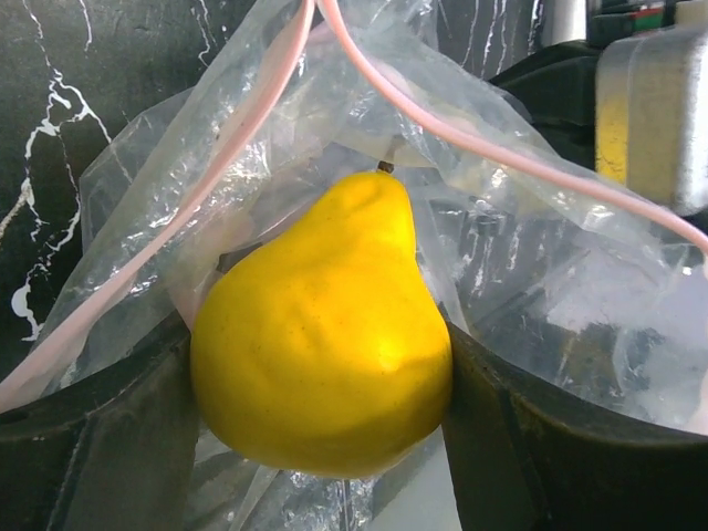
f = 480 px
I need to move sideways to line up with the yellow fake fruit at 328,310, and the move is 0.002m right.
From the lens, the yellow fake fruit at 328,310 is about 0.109m away.
